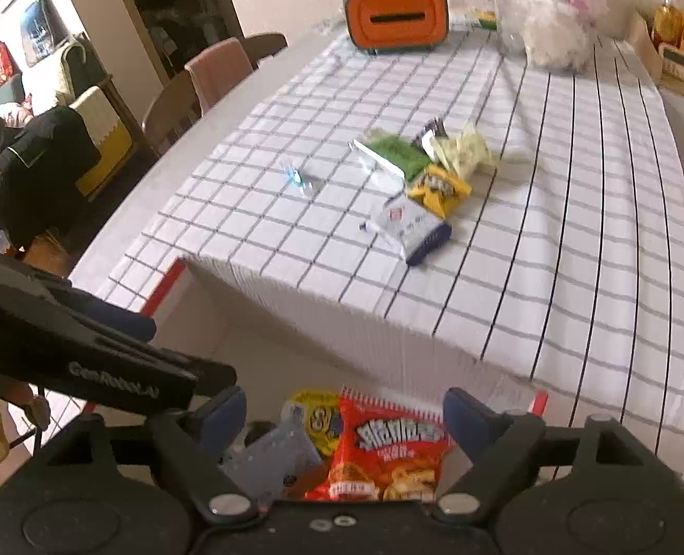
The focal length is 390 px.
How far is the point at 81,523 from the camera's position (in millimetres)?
42

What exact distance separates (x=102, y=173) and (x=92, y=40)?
749mm

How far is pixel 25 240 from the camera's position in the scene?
53.97 inches

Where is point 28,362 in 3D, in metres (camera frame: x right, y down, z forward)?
(-0.092, 0.023, 0.084)

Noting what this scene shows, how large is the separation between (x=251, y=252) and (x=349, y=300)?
0.130 meters

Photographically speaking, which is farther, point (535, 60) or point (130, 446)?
point (535, 60)

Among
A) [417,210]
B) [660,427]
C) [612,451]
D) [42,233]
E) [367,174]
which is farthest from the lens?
[42,233]

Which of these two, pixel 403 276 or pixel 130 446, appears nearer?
pixel 130 446

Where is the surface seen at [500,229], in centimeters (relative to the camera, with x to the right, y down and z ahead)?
(16.4, -5.2, 38.0)

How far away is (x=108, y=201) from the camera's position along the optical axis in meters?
1.666

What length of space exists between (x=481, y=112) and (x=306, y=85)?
30.9 centimetres

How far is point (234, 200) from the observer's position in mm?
476

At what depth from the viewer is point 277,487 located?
256 mm

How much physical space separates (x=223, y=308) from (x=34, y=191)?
1.621m

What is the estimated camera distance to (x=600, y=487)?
5.1 cm

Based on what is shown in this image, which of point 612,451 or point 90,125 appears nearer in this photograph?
point 612,451

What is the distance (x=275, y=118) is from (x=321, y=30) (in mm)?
411

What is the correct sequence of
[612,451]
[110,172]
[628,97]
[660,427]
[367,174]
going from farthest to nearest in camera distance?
[110,172] > [628,97] > [367,174] > [660,427] > [612,451]

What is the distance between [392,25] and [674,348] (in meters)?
0.665

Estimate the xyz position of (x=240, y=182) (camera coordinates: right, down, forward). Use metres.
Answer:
(-0.135, -0.128, 0.495)

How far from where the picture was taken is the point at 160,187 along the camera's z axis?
0.535 meters

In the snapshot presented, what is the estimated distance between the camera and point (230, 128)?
23.10 inches

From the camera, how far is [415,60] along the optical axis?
0.626m
